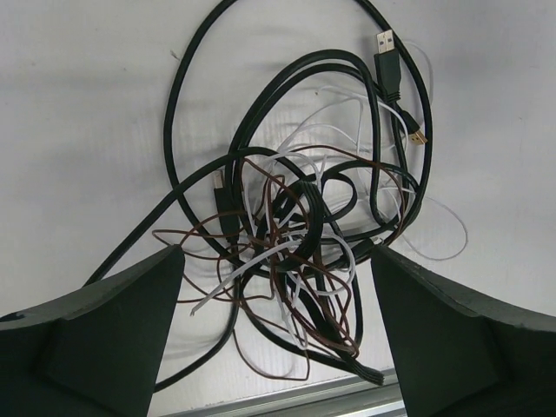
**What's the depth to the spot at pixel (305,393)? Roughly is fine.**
31 centimeters

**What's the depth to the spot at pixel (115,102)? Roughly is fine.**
22 centimeters

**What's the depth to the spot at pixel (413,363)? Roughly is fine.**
10 centimeters

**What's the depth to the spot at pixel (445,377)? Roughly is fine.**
8 centimeters

